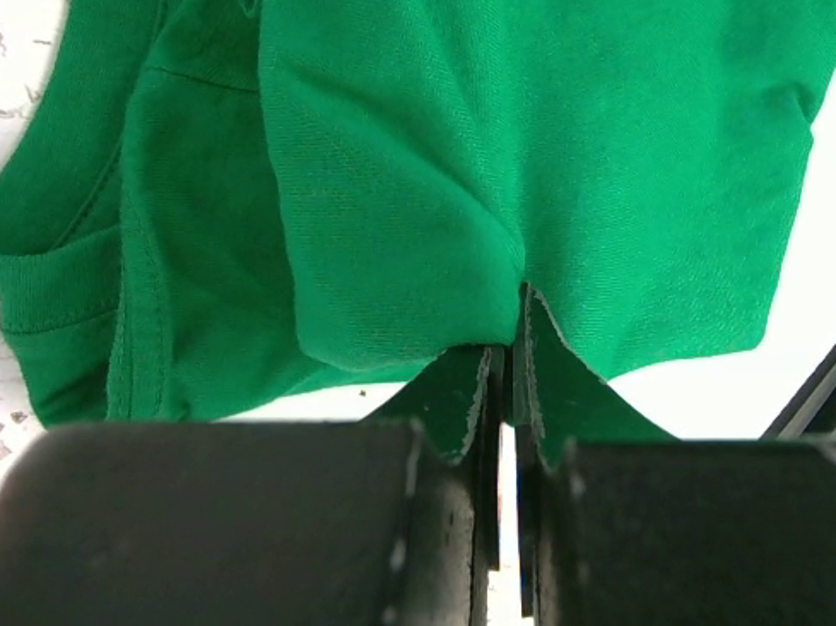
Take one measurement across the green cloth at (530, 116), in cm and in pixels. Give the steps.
Real span ≈ 21.9 cm
Endpoints: (35, 116), (812, 116)
Span in pixels = 812 − 35 = 777 px
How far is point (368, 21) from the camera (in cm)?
11.8
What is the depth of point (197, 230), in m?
0.159
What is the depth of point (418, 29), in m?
0.120
